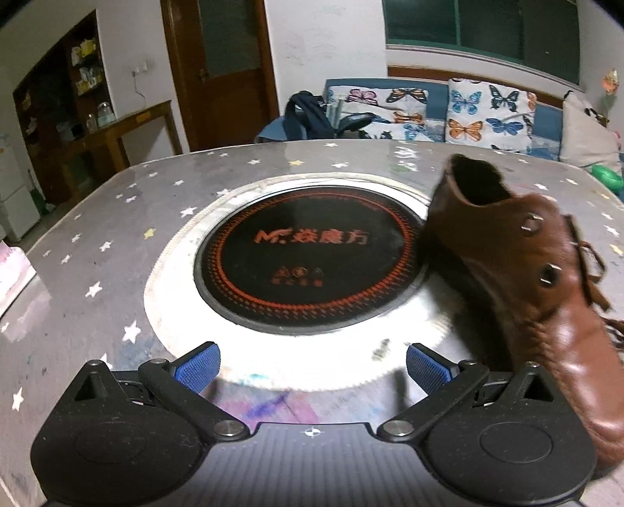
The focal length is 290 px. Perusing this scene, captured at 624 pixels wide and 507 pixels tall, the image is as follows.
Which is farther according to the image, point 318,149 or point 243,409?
point 318,149

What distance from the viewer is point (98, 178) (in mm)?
2647

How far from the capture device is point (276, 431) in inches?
2.40

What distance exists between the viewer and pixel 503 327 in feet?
0.463

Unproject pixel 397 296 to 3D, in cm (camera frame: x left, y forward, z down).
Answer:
(-6.4, 21.6, 1.7)

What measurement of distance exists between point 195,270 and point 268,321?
4.21 inches

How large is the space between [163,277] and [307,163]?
28.9 cm

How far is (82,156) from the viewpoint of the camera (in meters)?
2.404

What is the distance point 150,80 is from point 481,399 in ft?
9.239

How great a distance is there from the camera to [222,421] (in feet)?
0.210

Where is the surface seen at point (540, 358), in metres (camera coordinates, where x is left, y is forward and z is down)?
(-0.114, 0.107, 0.042)

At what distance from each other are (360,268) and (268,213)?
14.2 cm

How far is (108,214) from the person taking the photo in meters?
0.402

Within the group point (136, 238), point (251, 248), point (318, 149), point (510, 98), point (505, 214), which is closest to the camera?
point (505, 214)

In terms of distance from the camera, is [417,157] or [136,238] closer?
[136,238]

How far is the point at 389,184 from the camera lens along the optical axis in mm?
357

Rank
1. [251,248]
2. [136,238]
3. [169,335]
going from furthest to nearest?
1. [136,238]
2. [251,248]
3. [169,335]

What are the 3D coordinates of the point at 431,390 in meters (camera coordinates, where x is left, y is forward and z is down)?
(-0.052, 0.112, 0.050)

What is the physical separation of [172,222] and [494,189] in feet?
1.189

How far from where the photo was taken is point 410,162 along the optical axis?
412 millimetres

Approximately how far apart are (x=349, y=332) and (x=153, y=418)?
0.149 metres

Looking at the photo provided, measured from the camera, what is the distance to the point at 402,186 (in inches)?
13.69

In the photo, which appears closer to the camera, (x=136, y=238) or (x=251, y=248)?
(x=251, y=248)
